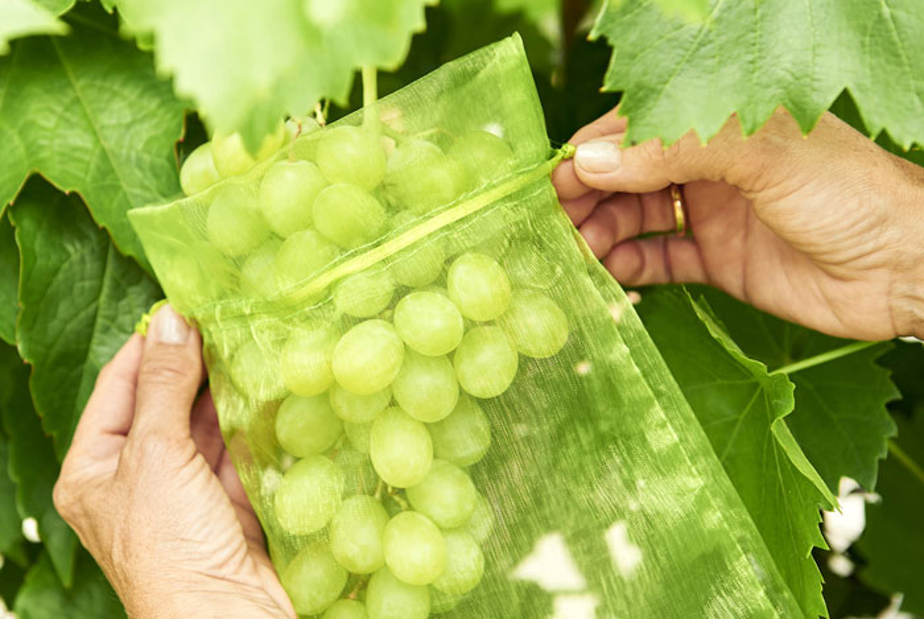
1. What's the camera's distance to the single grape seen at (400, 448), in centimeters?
31.5
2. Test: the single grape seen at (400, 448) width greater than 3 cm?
No
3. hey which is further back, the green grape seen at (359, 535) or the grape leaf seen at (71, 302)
grape leaf
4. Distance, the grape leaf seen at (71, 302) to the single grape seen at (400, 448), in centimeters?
13.7
